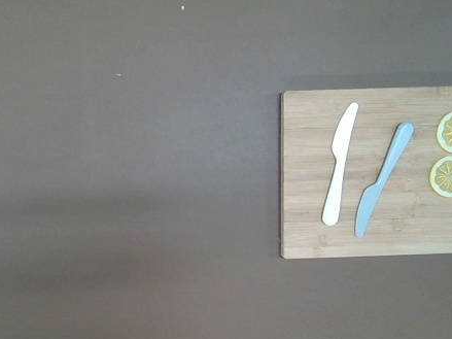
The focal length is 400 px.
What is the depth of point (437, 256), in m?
0.596
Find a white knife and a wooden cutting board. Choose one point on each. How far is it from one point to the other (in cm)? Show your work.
White knife: at (343, 133), depth ~ 55.6 cm
Wooden cutting board: at (414, 221), depth ~ 57.7 cm
Offset across the image ~ 16.7 cm
Depth offset = 57.7 - 55.6 = 2.1 cm
Straight-line distance = sqrt(offset across the image**2 + depth offset**2) = sqrt(16.7**2 + 2.1**2) = 16.8 cm
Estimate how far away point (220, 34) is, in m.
0.552
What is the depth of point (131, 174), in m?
0.576
